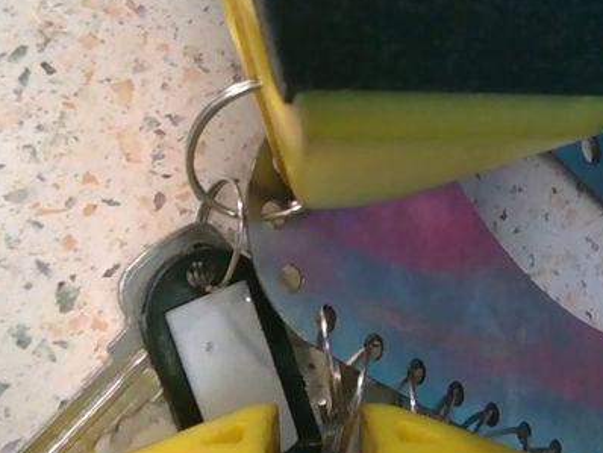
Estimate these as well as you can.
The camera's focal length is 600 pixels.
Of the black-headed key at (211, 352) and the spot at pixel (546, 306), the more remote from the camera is the spot at pixel (546, 306).
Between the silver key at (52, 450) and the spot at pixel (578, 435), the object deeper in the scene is the spot at pixel (578, 435).
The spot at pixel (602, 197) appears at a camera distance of 14.4 cm.
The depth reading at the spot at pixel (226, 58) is 10.5 cm.
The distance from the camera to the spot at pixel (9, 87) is 8.9 cm.
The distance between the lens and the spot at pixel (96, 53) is 9.5 cm.
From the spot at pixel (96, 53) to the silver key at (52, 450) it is 6.1 cm.
